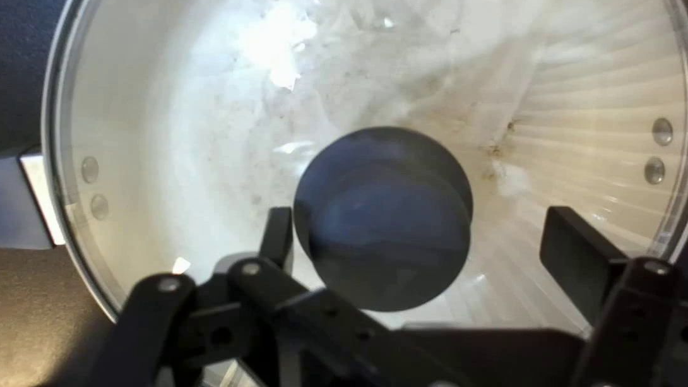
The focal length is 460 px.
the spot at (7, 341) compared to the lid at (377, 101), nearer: The lid at (377, 101)
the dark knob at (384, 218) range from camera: 0.154 m
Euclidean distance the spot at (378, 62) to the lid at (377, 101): 0.021 m
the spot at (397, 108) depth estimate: 0.249 m
